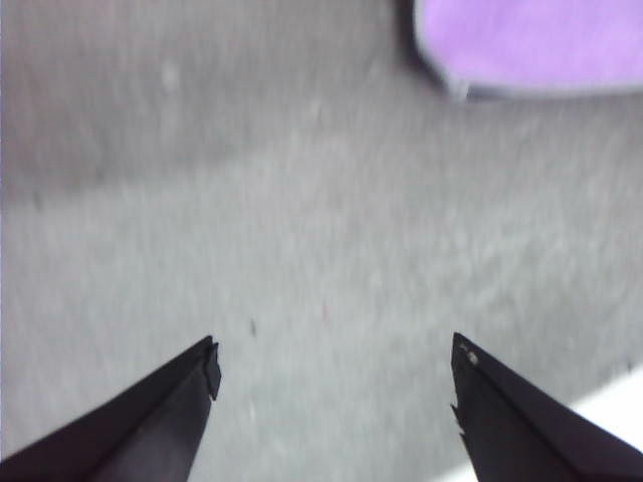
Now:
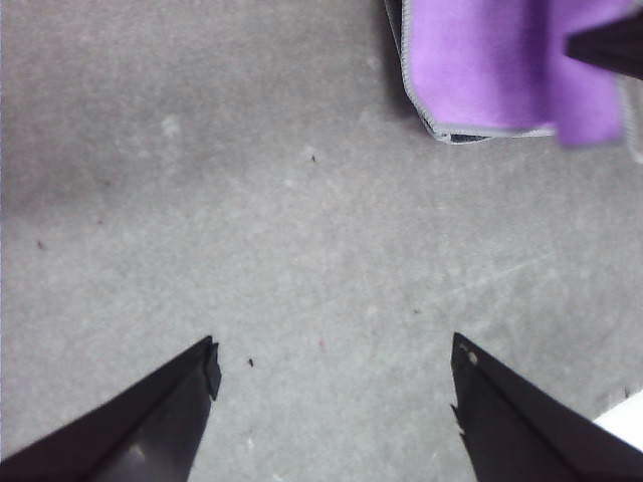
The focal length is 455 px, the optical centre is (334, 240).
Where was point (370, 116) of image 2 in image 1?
[379, 70]
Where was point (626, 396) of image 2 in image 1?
[628, 369]
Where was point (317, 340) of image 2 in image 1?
[321, 307]
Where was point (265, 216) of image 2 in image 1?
[268, 177]
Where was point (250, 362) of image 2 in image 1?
[253, 327]
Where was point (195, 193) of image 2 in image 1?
[195, 150]
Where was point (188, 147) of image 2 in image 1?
[187, 100]
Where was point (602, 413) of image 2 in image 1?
[604, 384]
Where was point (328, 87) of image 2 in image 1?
[336, 40]
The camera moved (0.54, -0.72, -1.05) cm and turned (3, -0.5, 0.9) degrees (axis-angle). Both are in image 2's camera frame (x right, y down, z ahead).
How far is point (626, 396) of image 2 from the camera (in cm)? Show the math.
Same point in image 1: (628, 369)
Lens distortion: small
With the camera's turn undone = (628, 369) rotated by (-3, 0.5, -0.9) degrees = (641, 391)
Parallax in x = 641 - 626 = 15 px
Pixels from centre = 641 - 334 = 307 px
Depth = (focal length · move right - pixels from centre · move ahead) / parallax = (455 · 0.54 - 307 · (-1.05)) / 15 = (245.7 - (-322.35)) / 15 = 568.05 / 15 = 37.9 cm
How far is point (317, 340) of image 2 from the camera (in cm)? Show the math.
Same point in image 1: (321, 307)
Lens distortion: small
With the camera's turn undone = (321, 307) rotated by (-3, 0.5, -0.9) degrees = (326, 332)
Parallax in x = 326 - 317 = 9 px, too small to triangulate
Depth by eye ≈ 28.3 cm
